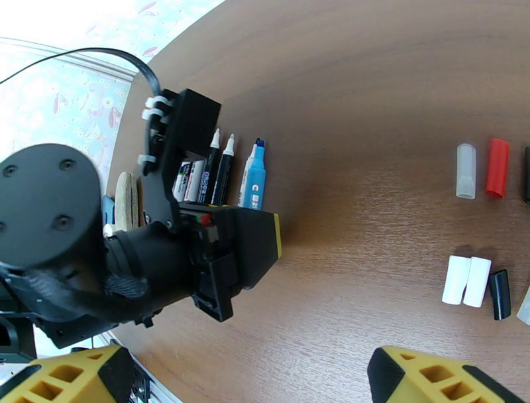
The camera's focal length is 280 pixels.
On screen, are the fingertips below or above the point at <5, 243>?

below

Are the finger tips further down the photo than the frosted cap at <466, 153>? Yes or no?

yes

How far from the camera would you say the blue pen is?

27 cm

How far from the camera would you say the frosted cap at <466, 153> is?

14 cm

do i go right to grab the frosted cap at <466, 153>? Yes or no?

yes

